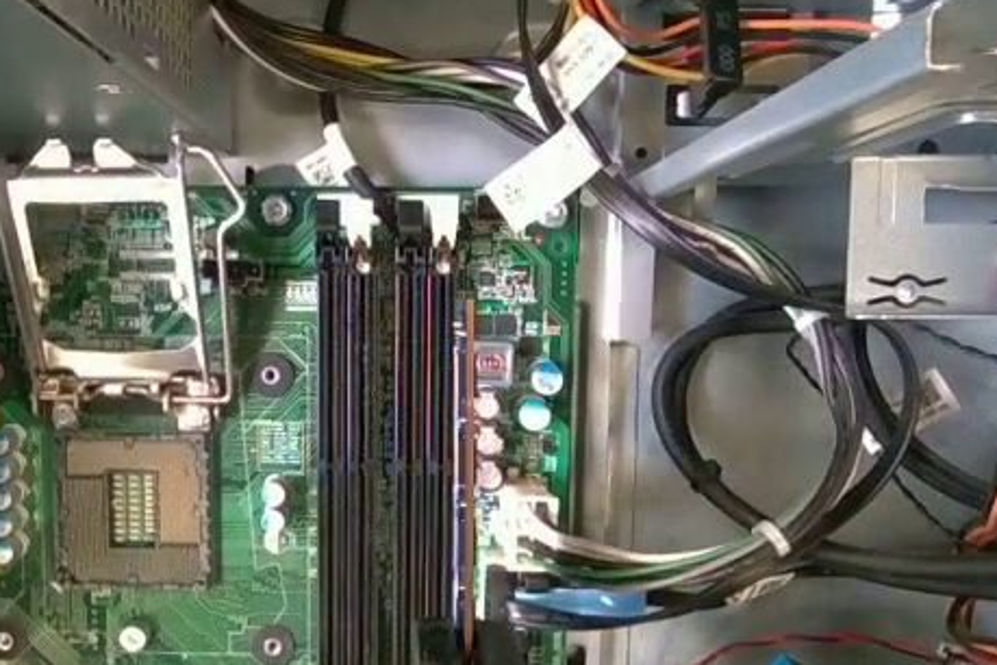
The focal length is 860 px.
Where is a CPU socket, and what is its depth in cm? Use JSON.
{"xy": [133, 503], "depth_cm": 23.1}
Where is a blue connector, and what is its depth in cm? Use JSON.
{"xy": [576, 607], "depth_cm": 21.5}
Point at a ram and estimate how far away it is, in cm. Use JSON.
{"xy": [461, 503], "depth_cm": 21.8}
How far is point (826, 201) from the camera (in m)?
0.23
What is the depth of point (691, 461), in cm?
22.3
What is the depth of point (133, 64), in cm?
15.2
